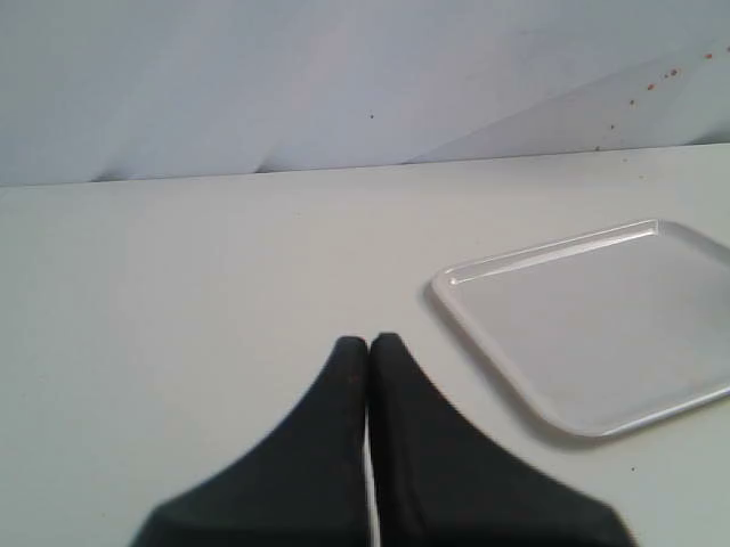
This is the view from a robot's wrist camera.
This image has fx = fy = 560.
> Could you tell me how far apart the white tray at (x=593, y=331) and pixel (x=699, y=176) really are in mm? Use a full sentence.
A straight line from the white tray at (x=593, y=331) to pixel (x=699, y=176) would be 304 millimeters long.
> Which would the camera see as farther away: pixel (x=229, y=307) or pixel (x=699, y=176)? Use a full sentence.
Of pixel (x=229, y=307) and pixel (x=699, y=176), the one farther from the camera is pixel (x=699, y=176).
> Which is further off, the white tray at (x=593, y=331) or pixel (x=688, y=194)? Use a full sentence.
Looking at the white tray at (x=593, y=331) and pixel (x=688, y=194), the one further back is pixel (x=688, y=194).
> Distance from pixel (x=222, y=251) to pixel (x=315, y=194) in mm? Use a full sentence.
The 3D distance between pixel (x=315, y=194) and pixel (x=222, y=251) comes to 137 millimeters.
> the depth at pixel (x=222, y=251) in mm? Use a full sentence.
Looking through the camera, pixel (x=222, y=251) is about 523 millimeters away.
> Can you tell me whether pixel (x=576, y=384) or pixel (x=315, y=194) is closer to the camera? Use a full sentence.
Depth-wise, of pixel (x=576, y=384) and pixel (x=315, y=194), the nearer is pixel (x=576, y=384).
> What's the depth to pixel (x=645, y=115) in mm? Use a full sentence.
The picture puts pixel (x=645, y=115) at a depth of 666 millimeters.
